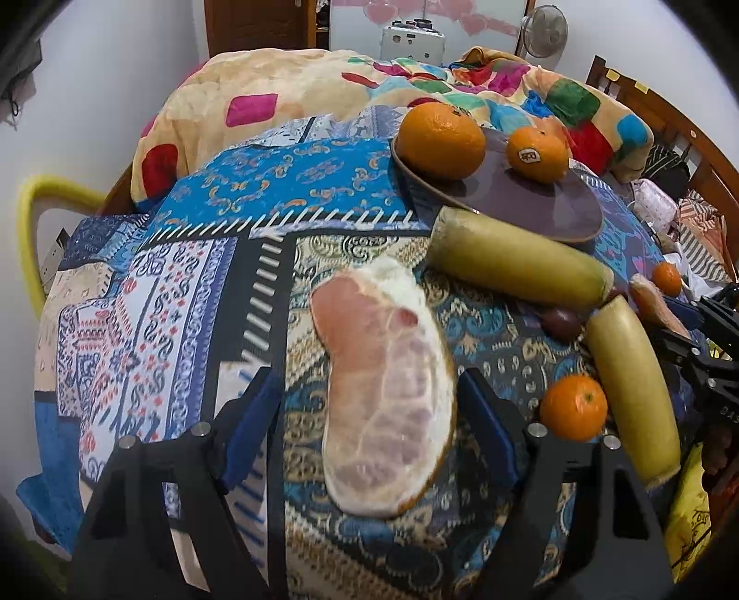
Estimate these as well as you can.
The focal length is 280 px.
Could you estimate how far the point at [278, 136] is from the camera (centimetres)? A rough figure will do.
Estimated at 32 cm.
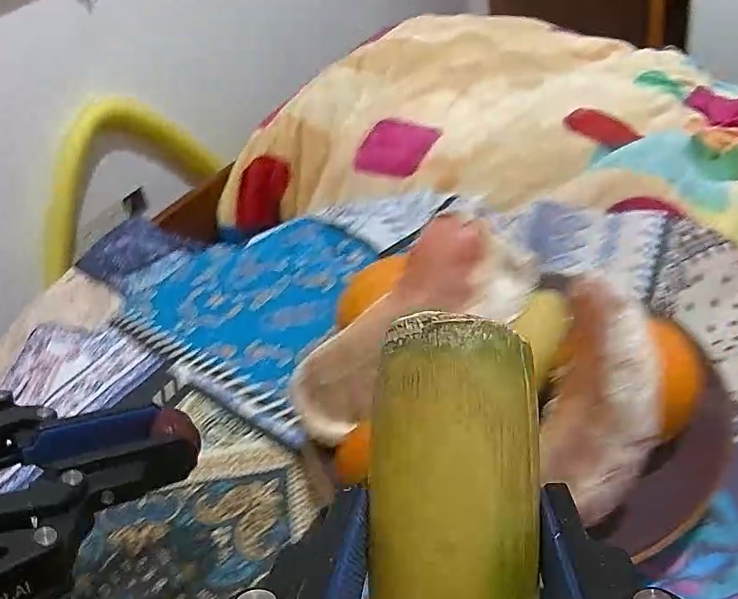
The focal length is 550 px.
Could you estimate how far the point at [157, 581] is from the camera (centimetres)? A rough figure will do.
Estimated at 20 cm.
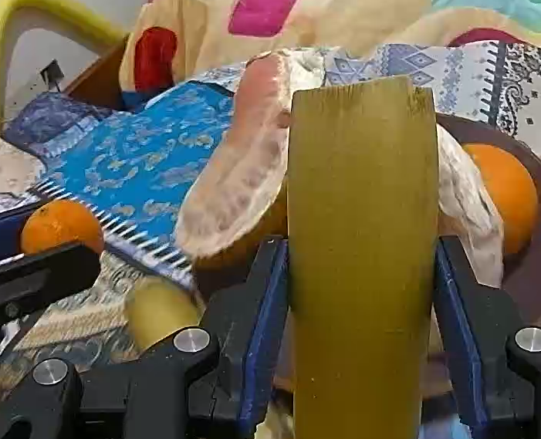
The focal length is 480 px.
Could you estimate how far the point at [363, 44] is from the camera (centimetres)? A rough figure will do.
Estimated at 48 cm.
